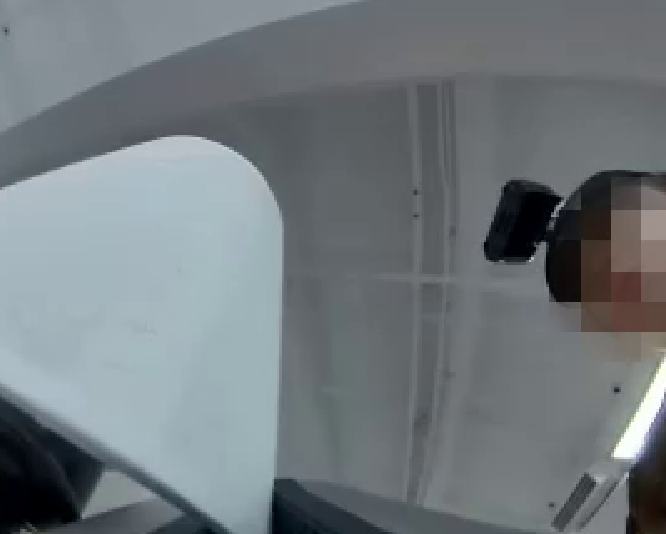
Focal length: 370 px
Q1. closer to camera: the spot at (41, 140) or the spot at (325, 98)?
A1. the spot at (41, 140)

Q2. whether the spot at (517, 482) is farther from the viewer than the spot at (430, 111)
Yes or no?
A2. yes

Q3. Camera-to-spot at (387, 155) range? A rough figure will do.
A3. 2.4 m

